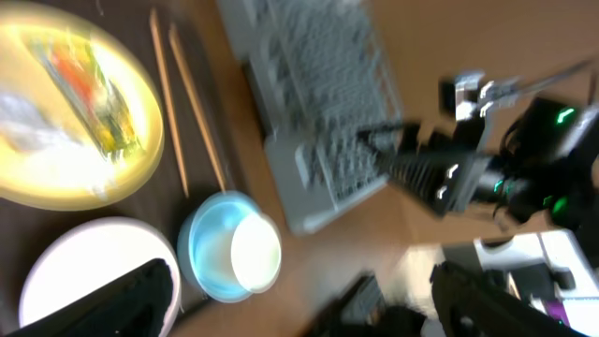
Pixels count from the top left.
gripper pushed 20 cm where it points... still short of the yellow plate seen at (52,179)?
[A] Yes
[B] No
[B]
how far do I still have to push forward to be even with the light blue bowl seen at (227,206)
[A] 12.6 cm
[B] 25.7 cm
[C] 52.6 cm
[B]
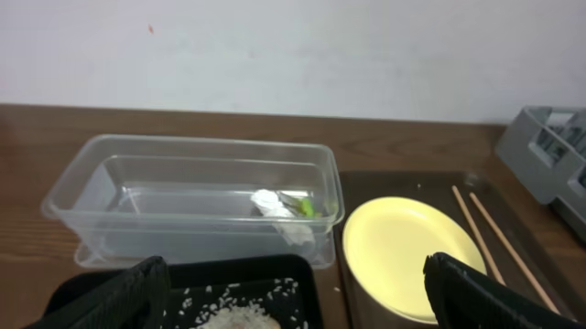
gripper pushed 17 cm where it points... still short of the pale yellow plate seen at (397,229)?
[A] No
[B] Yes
[B]
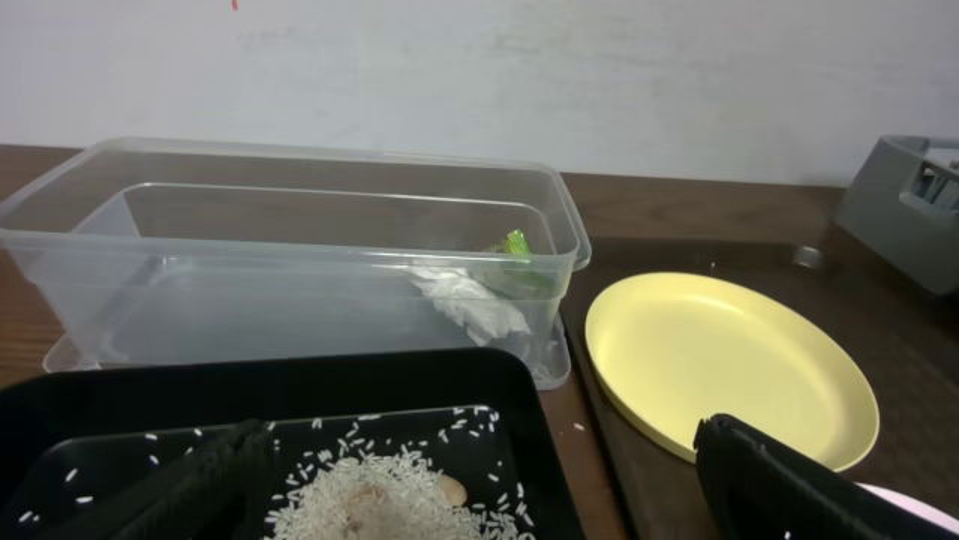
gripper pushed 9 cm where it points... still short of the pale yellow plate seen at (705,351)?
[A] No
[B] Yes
[B]
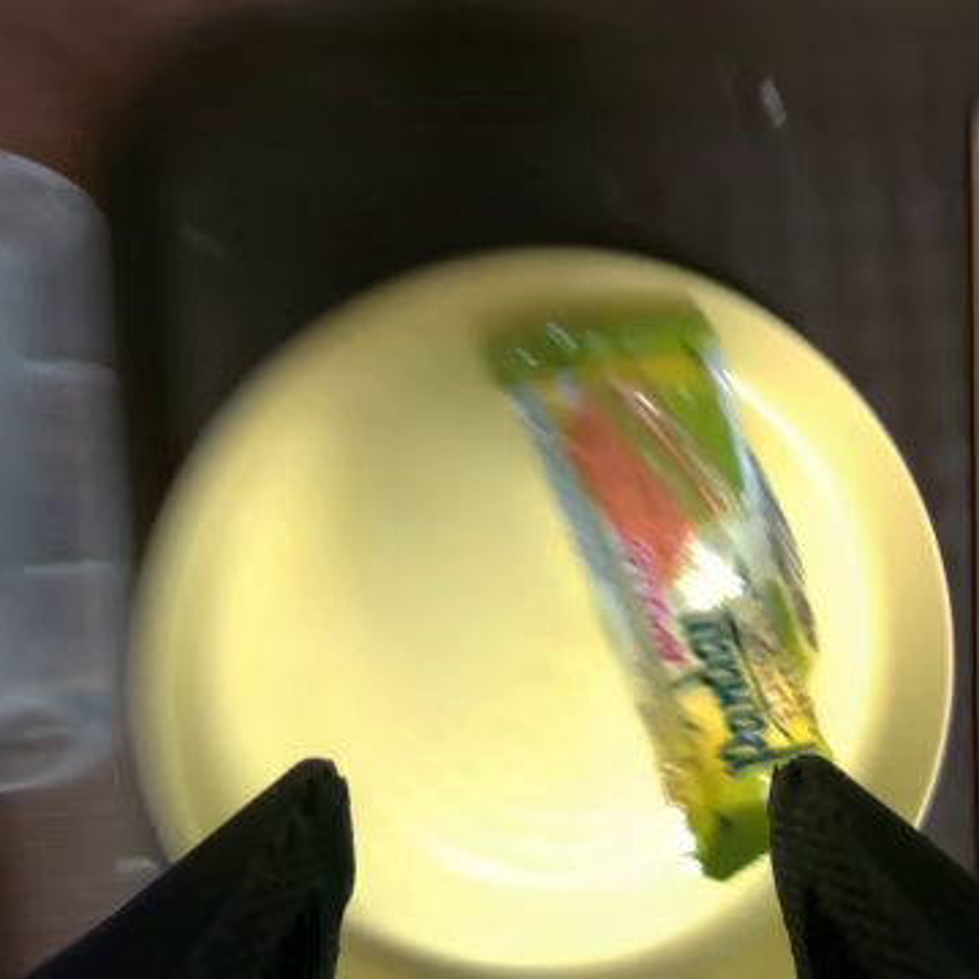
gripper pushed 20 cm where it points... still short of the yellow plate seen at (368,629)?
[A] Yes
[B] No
[B]
